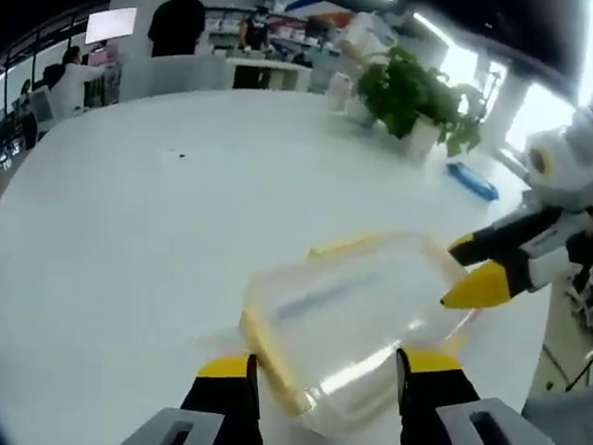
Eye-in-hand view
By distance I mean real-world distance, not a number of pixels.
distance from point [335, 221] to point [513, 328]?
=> 30.3 cm.
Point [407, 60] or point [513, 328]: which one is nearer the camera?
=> Point [513, 328].
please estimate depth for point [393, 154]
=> 58.6 cm.
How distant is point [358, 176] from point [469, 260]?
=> 27.9 cm.
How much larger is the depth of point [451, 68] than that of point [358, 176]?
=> 307.7 cm.
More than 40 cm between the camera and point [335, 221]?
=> No.
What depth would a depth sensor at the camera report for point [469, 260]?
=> 18.6 cm.
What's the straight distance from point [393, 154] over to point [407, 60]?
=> 30.7 cm.
